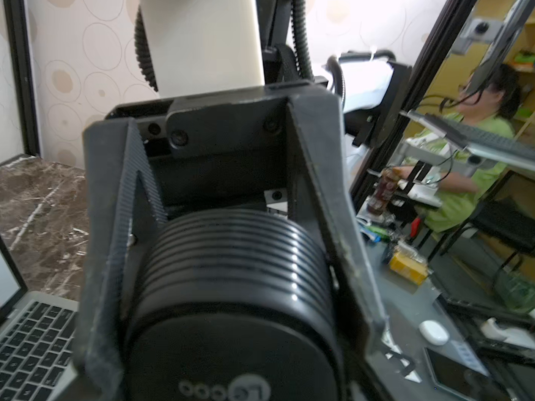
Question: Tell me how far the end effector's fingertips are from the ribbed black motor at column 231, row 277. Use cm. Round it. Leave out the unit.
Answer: 5

